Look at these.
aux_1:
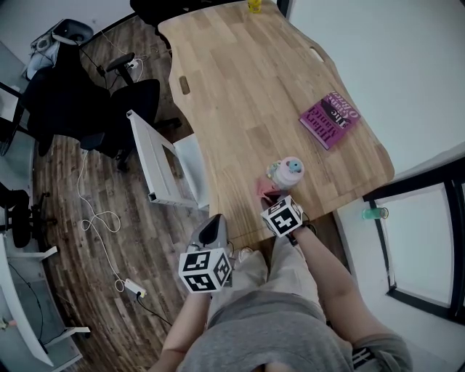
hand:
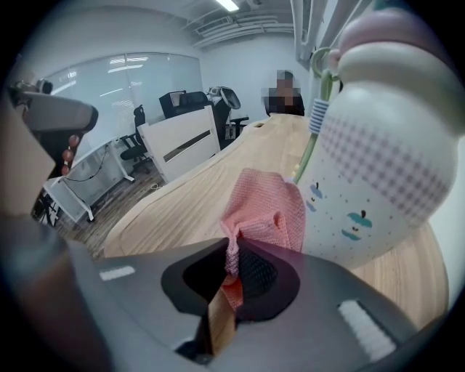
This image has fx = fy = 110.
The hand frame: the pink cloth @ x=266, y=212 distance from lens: 12 cm
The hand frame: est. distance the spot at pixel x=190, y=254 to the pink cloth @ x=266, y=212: 8 cm
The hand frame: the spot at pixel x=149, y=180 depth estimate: 149 cm
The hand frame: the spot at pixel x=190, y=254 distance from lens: 7 cm
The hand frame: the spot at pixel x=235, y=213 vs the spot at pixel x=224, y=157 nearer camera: the spot at pixel x=235, y=213
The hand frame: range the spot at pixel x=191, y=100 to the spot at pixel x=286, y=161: 136 cm
